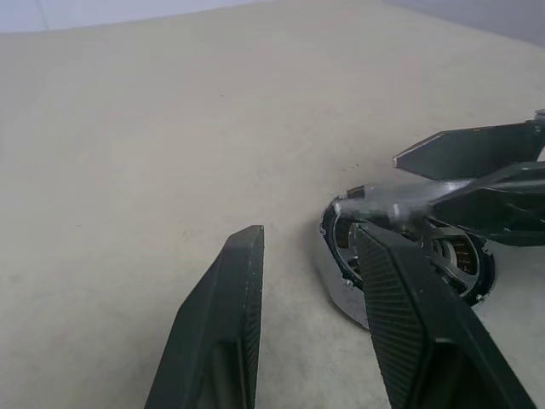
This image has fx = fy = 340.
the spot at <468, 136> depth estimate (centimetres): 15.5
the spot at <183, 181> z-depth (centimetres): 23.3
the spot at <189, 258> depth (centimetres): 18.4
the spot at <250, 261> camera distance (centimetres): 7.8
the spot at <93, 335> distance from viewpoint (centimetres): 15.0
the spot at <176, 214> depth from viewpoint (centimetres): 20.9
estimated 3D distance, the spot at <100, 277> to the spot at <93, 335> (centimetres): 3.2
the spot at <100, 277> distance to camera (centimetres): 17.3
